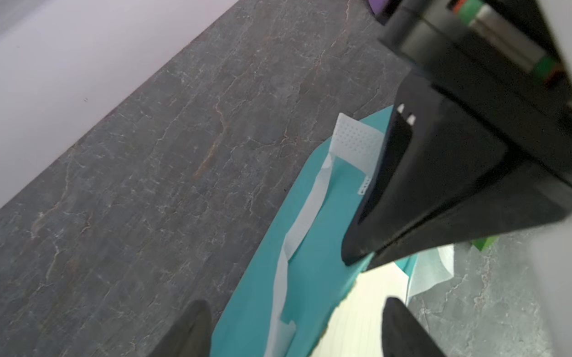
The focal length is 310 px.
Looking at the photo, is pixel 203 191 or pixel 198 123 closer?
pixel 203 191

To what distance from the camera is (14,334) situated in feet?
1.30

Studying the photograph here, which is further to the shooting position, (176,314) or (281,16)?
(281,16)

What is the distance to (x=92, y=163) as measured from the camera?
18.08 inches

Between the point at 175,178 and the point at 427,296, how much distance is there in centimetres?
33.5

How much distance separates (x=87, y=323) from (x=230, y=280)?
17.8 centimetres

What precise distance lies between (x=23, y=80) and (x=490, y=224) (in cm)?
51.3

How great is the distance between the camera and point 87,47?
0.41 meters

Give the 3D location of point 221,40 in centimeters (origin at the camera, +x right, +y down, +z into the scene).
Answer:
(-10.8, -22.1, 50.0)

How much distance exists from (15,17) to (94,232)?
0.26 m

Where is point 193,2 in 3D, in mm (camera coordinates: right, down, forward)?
(-150, -270, 477)

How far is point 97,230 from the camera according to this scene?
16.60 inches

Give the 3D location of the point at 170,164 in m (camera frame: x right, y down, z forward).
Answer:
(-0.163, -0.021, 0.437)

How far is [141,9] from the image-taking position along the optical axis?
1.407ft

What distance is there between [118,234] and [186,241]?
97mm

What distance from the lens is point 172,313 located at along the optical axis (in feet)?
1.22

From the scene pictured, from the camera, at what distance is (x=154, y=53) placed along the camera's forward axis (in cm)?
48.3

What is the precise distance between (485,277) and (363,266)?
27.2 centimetres

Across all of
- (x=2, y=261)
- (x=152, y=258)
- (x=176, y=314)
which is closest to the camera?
(x=176, y=314)

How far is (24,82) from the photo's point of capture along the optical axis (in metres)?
0.39

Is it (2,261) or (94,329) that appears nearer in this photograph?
(94,329)

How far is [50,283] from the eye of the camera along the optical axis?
41.0cm

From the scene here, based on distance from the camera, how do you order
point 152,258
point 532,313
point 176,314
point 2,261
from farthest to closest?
1. point 2,261
2. point 152,258
3. point 176,314
4. point 532,313
